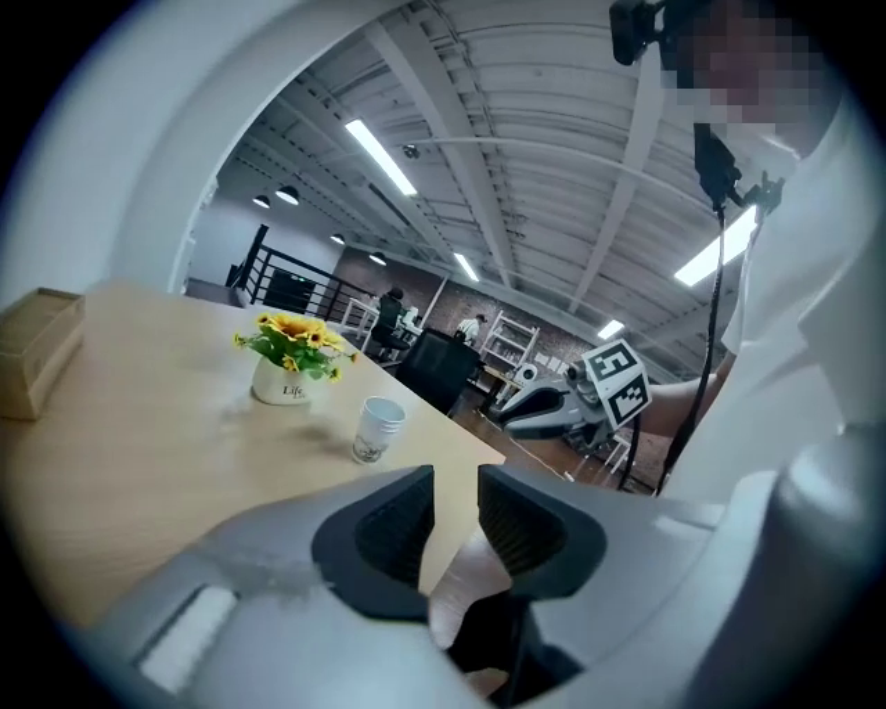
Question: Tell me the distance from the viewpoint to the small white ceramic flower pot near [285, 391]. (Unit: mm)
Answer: Approx. 331 millimetres.

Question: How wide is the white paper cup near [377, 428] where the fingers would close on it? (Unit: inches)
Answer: Approx. 2.2 inches.

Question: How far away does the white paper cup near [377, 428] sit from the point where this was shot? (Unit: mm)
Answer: Approx. 304 millimetres.

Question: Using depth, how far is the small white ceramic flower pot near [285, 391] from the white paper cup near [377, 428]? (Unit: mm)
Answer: Approx. 200 millimetres.

